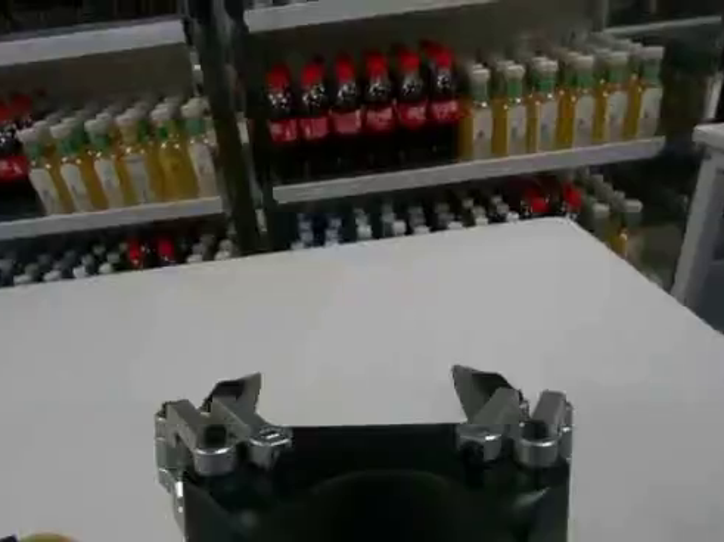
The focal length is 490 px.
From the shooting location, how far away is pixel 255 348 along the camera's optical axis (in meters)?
0.454

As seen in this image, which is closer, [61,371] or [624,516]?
[624,516]

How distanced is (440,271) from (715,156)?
0.721 meters

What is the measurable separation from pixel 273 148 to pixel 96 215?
42.6cm

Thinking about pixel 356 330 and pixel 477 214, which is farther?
pixel 477 214

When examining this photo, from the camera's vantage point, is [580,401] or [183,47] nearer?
[580,401]

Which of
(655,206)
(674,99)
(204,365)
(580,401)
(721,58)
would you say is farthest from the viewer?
(655,206)

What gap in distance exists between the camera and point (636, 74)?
106.3cm

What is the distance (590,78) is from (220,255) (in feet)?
3.003

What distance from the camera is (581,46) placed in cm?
115.5

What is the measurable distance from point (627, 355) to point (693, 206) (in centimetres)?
78.0

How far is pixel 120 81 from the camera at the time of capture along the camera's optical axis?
1.254 metres

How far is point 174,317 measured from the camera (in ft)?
1.696

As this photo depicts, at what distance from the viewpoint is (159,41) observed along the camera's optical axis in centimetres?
96.5

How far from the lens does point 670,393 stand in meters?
0.356

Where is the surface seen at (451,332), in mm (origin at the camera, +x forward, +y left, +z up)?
(450, -82, -56)

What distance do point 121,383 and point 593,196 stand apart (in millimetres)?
1213

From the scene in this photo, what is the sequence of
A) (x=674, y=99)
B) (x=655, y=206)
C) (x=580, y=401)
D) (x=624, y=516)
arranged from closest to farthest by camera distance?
(x=624, y=516) < (x=580, y=401) < (x=674, y=99) < (x=655, y=206)

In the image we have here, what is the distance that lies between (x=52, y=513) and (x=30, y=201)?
1024mm

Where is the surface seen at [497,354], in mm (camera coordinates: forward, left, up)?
(416, -115, -71)

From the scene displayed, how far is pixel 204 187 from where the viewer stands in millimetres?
1087

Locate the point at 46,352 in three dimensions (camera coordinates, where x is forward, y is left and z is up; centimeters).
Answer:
(47.8, 31.8, -8.2)

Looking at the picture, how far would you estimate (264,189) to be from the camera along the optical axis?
1053 mm
